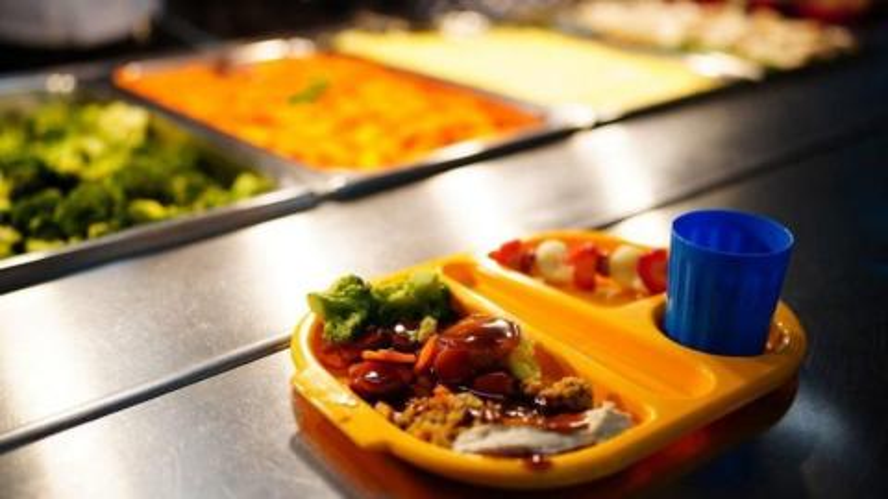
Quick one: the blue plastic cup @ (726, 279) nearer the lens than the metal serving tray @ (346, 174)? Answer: yes
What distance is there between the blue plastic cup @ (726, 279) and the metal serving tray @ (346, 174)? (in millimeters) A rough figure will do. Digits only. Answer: 498
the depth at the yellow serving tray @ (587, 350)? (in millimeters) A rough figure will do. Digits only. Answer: 940
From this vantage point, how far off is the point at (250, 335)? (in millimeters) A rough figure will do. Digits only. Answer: 994
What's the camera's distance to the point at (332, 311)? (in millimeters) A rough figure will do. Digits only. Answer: 916
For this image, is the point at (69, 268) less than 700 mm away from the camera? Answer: no
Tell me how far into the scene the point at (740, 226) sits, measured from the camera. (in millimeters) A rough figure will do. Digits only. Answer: 930
